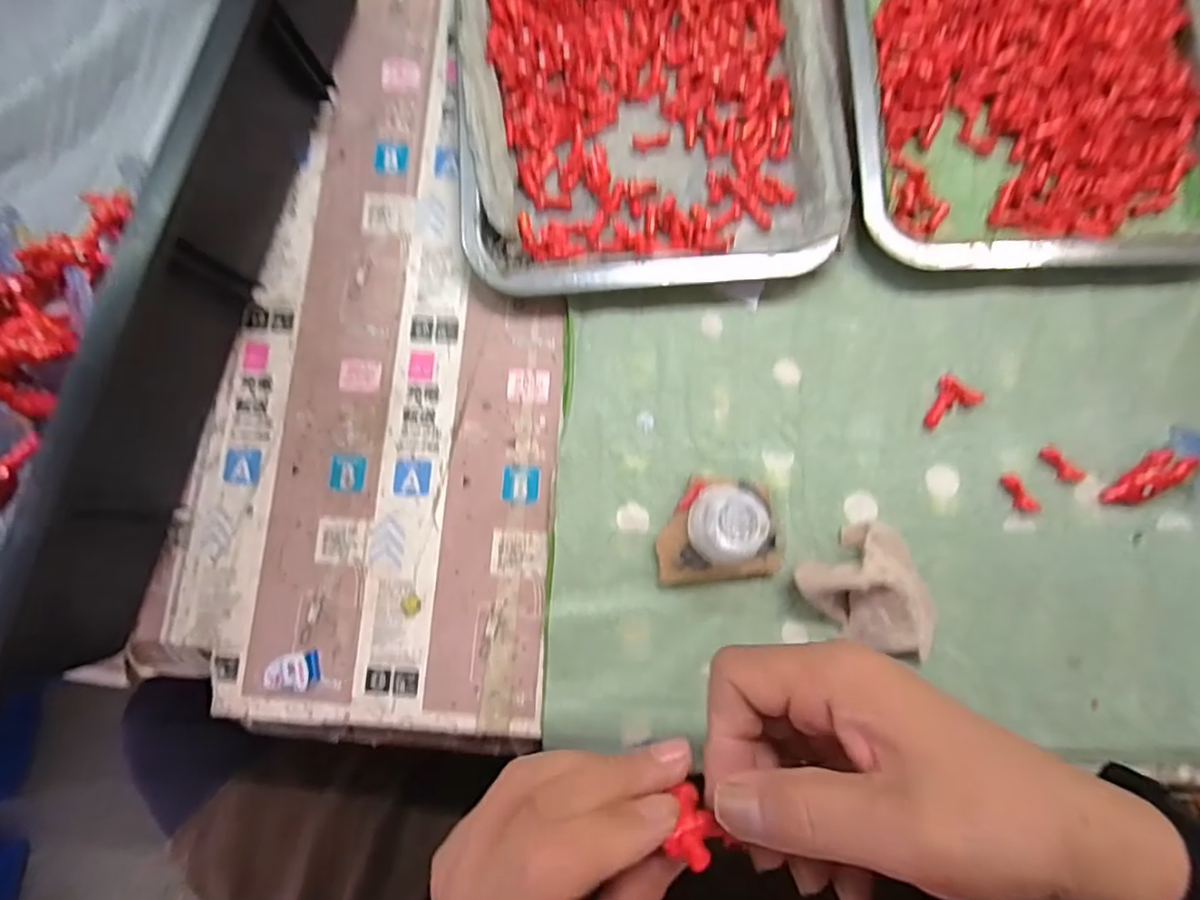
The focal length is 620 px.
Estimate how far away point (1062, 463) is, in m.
0.32
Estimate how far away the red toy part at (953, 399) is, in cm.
33.8
